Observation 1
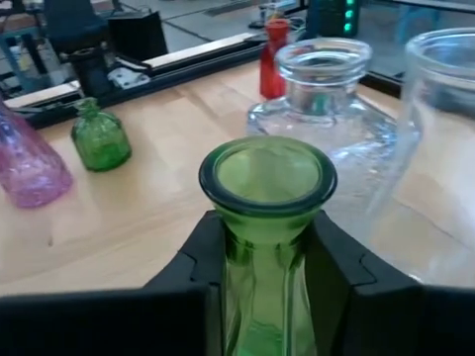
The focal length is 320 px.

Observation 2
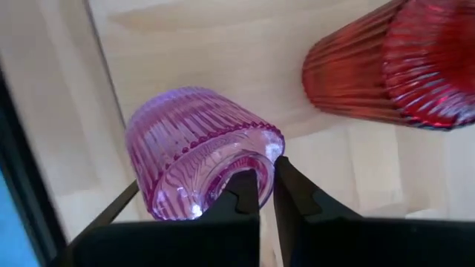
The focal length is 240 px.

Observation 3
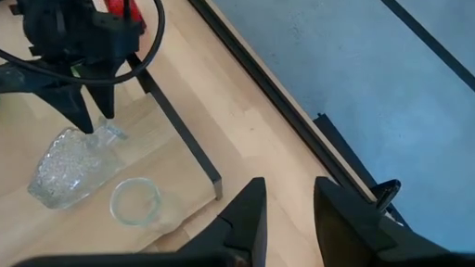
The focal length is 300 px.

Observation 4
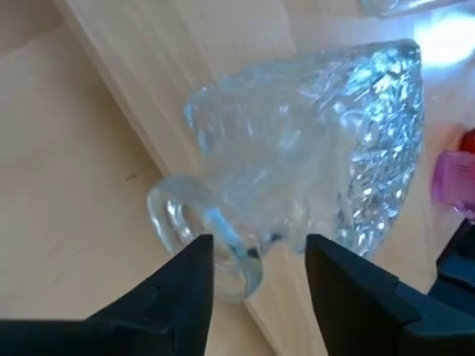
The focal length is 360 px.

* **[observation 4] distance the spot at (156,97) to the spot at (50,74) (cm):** 4.6
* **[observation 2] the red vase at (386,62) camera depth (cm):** 8.8
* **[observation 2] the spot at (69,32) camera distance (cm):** 19.2
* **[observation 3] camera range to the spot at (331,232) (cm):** 8.1
